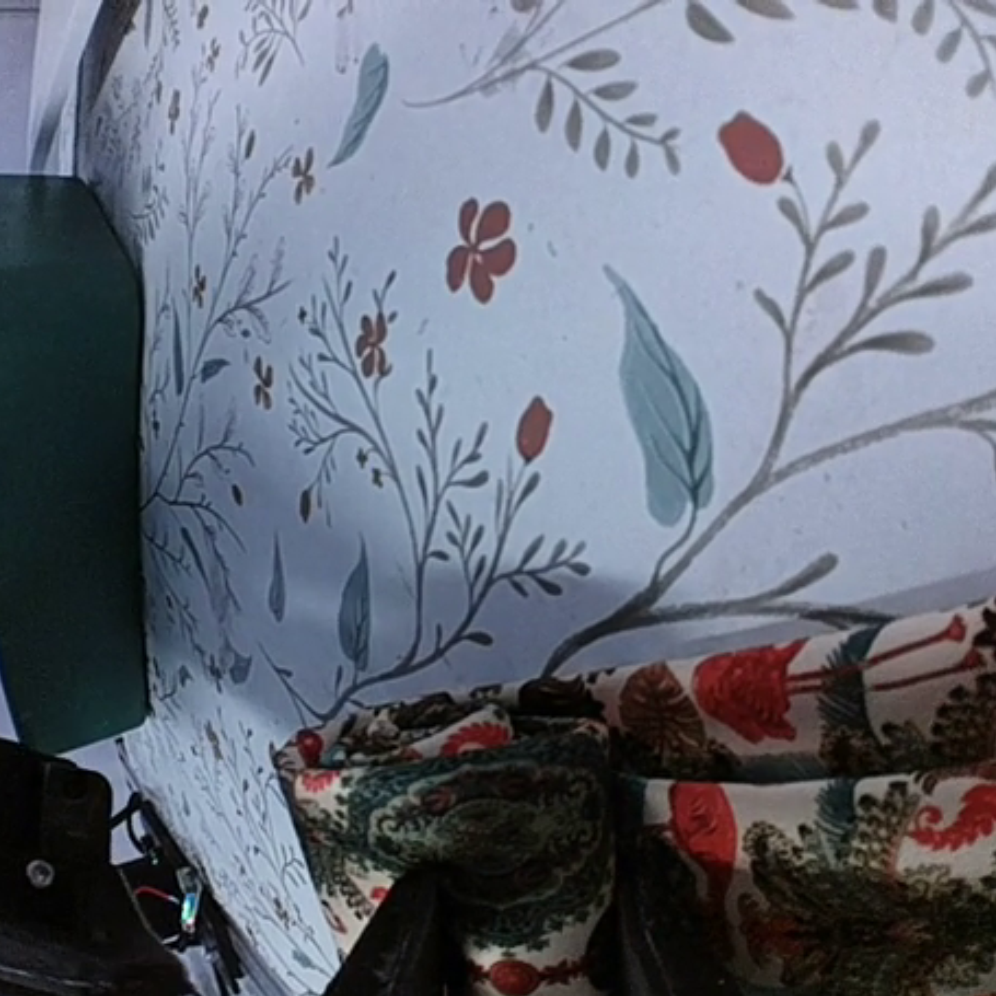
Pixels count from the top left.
[request] Which side would I find the fabric at <940, 821> on relative to my fingers, left or right?
[reply] Right, no doubt.
[request] What distance is the fabric at <940, 821> from the camera at in centimeters? Round it.
[reply] Roughly 5 centimeters.
[request] Looking at the wrist feed, should the fingers be moved up or down to point at the fabric at <940, 821>?
[reply] Move the hand up.
